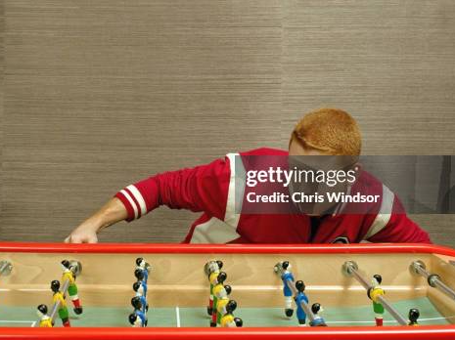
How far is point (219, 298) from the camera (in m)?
1.350
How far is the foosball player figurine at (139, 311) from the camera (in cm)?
128.1
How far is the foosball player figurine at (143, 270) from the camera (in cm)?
149.2
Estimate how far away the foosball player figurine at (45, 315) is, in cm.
118.2
